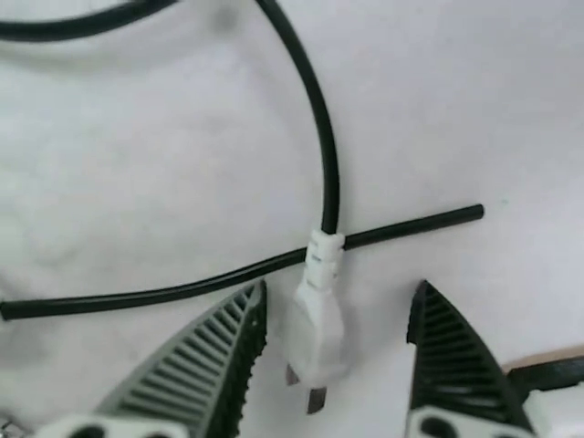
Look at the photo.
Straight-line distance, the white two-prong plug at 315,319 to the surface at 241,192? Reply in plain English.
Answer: Looks like 4.2 cm.
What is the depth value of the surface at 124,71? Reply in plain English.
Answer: About 10.5 cm from the camera.
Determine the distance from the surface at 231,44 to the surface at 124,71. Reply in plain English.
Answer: approx 2.8 cm
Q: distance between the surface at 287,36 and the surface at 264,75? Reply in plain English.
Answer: It's about 1.1 cm.
